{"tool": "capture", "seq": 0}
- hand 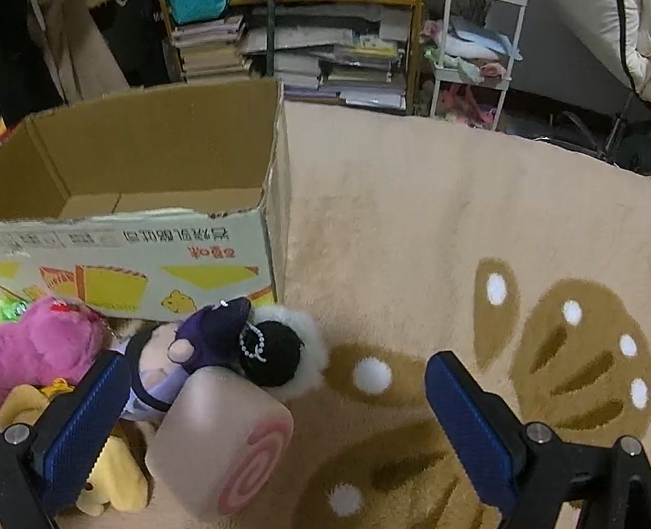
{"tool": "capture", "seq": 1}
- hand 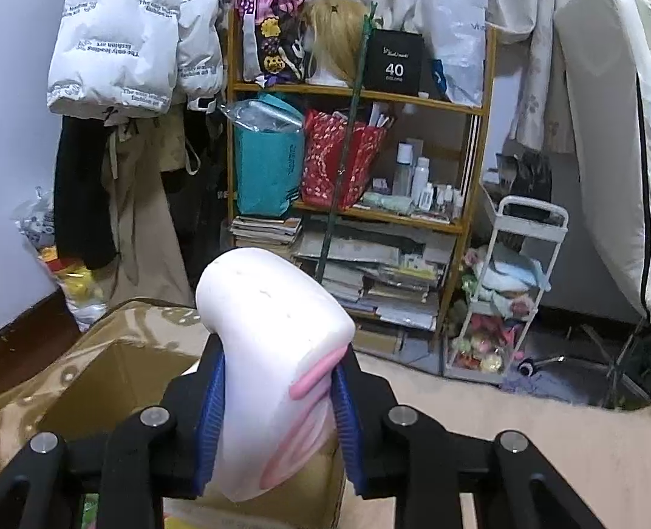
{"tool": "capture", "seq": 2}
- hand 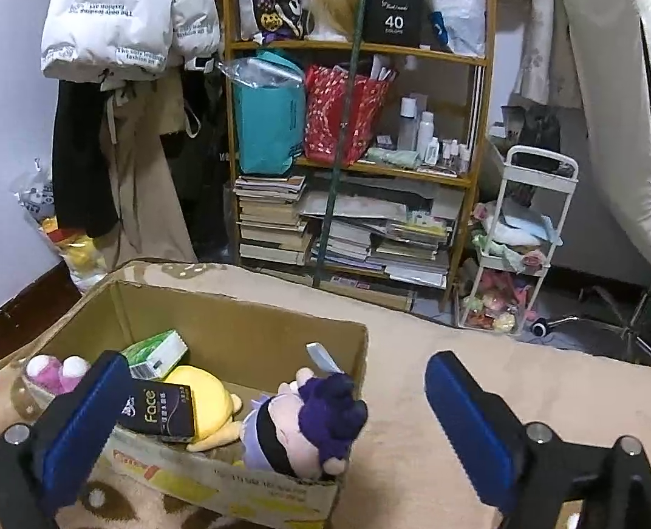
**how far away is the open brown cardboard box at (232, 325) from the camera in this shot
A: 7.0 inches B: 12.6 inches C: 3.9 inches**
B: 12.6 inches

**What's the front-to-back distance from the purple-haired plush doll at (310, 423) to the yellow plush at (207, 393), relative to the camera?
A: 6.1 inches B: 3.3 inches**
B: 3.3 inches

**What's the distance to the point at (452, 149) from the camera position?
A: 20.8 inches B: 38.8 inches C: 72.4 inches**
B: 38.8 inches

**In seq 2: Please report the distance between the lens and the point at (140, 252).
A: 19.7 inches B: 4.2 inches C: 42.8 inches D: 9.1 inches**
C: 42.8 inches

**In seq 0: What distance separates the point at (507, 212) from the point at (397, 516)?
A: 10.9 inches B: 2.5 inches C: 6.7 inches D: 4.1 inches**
A: 10.9 inches

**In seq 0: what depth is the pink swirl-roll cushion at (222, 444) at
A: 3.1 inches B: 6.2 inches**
B: 6.2 inches

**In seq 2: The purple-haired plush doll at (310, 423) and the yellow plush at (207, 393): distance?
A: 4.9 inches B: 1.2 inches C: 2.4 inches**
A: 4.9 inches

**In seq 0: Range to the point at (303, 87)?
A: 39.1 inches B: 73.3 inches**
A: 39.1 inches

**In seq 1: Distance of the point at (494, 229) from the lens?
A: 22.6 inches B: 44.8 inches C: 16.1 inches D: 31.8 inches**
D: 31.8 inches

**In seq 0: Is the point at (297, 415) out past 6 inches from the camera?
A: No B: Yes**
B: Yes

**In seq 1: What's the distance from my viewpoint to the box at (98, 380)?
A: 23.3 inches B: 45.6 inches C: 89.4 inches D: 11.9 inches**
D: 11.9 inches

